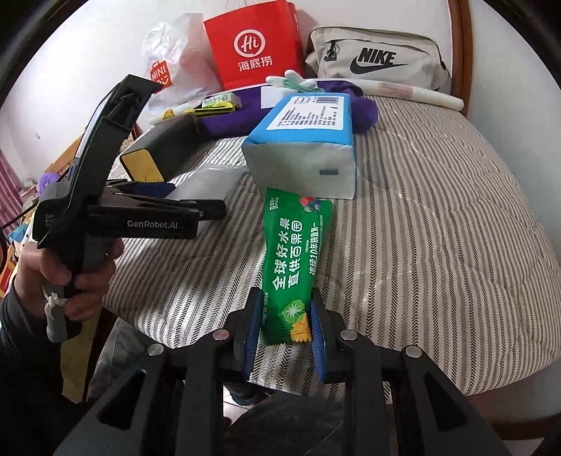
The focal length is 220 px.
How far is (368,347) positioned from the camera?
68 mm

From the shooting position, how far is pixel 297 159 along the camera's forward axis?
16.1cm

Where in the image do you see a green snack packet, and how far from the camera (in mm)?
(298, 253), 132 mm

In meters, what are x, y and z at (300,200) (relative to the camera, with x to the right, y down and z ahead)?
(0.012, -0.029, 0.164)

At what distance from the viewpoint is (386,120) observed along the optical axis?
294 mm

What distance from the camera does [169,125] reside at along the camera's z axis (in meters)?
0.26

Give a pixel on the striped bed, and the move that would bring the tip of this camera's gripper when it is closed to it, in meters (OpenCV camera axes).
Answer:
(438, 218), offset (0.137, -0.055, 0.029)

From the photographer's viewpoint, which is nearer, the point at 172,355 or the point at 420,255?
the point at 172,355

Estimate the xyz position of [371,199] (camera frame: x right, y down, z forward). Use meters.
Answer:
(0.078, -0.036, 0.183)

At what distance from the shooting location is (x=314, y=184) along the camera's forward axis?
17.7 cm

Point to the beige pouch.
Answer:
(378,56)

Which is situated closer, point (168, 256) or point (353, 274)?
point (353, 274)

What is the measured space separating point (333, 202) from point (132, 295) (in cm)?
20.4

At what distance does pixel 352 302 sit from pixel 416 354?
7.1cm

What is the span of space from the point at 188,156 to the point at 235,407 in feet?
2.48

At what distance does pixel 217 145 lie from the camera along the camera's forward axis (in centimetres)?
30.9

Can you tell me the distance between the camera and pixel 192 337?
13.0 cm

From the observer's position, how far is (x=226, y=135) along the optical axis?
0.31 metres

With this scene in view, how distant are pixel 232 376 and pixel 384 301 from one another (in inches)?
4.15

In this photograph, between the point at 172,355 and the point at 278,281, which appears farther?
the point at 278,281
